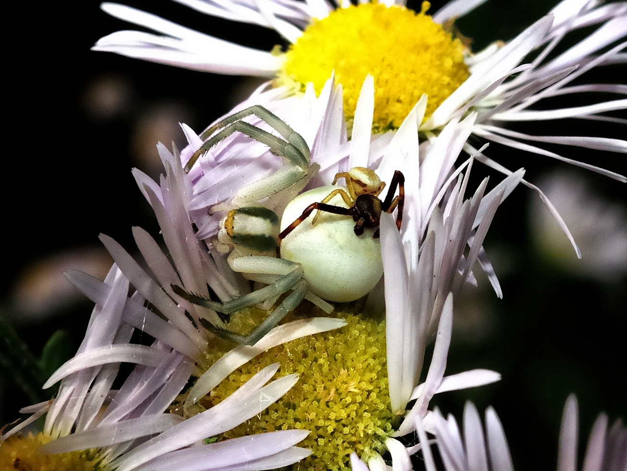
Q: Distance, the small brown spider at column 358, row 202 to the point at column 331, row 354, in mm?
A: roughly 9 millimetres
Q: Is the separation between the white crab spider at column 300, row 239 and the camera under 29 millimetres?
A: no
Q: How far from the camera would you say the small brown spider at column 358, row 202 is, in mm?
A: roughly 57 millimetres
